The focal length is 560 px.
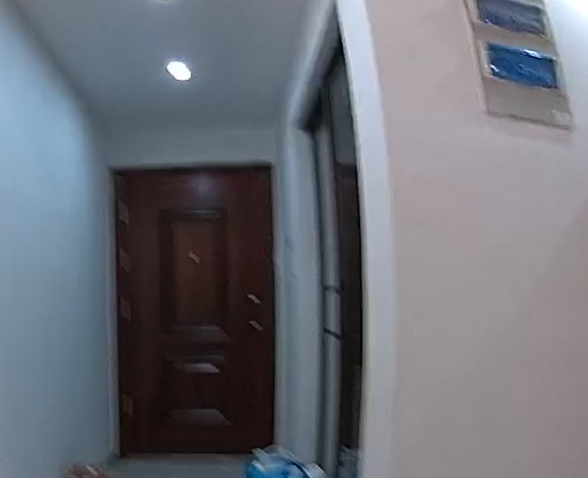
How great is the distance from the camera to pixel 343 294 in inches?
102.40

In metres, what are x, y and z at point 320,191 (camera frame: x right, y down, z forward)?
(0.153, -0.262, 3.069)

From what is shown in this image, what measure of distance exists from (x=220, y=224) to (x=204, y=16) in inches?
73.08

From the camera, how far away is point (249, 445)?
3870 mm

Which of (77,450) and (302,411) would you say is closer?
(77,450)

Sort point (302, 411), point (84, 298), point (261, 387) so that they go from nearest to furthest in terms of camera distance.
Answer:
point (84, 298) → point (302, 411) → point (261, 387)

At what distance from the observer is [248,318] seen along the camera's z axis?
13.085 feet

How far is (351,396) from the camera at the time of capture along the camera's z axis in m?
2.398

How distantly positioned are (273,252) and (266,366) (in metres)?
0.825

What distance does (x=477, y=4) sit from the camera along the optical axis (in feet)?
5.123

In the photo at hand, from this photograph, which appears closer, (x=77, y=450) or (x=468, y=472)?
(x=468, y=472)

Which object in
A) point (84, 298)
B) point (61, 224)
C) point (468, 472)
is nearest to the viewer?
point (468, 472)

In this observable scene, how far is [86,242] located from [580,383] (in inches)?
107.62

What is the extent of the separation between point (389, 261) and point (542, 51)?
0.870m

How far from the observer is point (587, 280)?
1.493m

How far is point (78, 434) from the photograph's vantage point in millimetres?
2746

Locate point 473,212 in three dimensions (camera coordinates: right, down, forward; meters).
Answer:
(0.493, -0.091, 1.472)

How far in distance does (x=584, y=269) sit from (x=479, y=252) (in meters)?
0.366

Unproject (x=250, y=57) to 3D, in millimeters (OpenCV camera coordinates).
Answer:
(-185, -993, 2943)

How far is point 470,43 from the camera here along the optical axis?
5.049ft

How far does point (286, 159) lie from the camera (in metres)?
3.647

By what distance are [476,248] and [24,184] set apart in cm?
176.0
